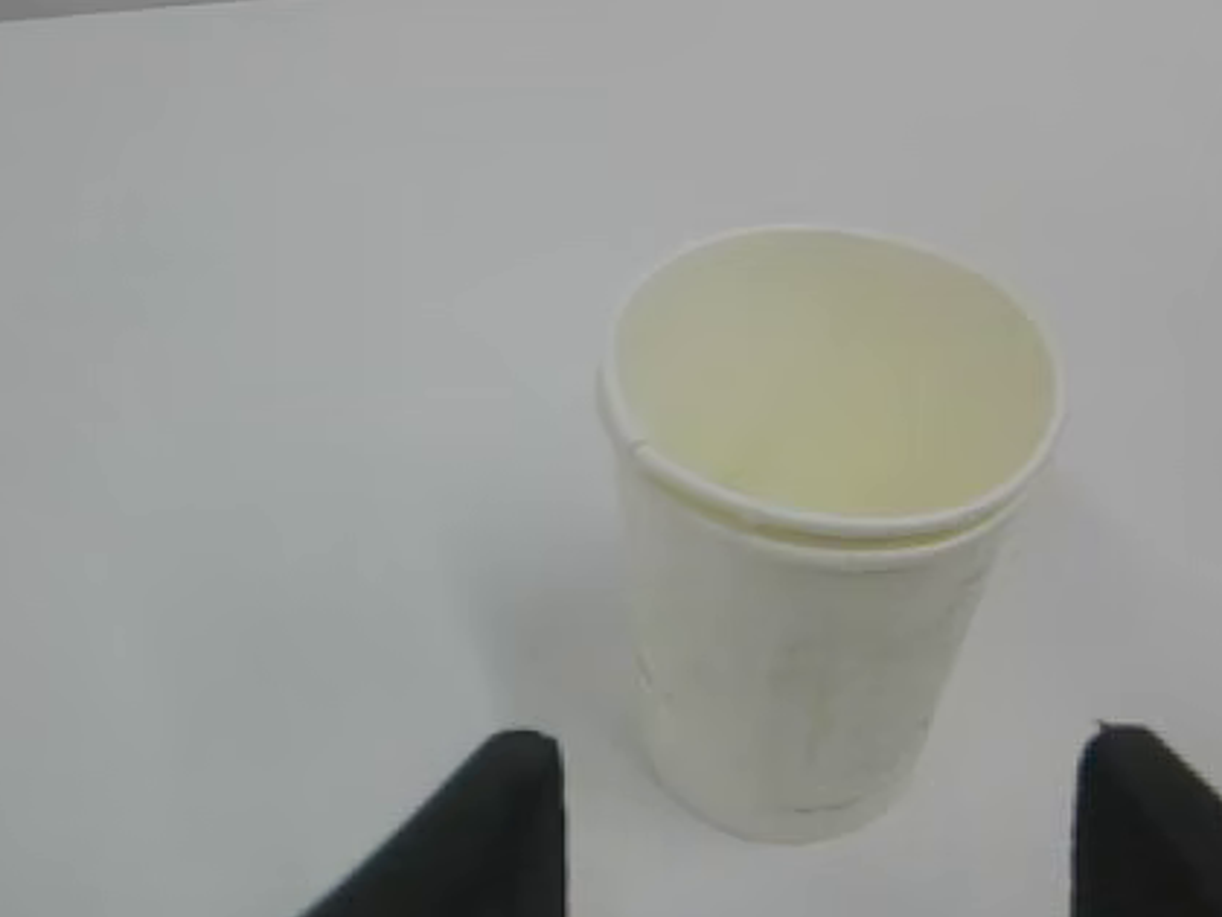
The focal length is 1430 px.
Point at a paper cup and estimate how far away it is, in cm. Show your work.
Location: (830, 406)
Endpoints: (663, 780), (894, 242)
Apparent size = √((894 - 663)² + (780 - 242)²) = 585 px
Actual size ≈ 10.3 cm
Depth = focal length · actual size / apparent size = 1430 · 10.3 / 585 = 25.2 cm
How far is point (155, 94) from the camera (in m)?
0.431
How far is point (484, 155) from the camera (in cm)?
42.5
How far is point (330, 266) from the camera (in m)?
0.375
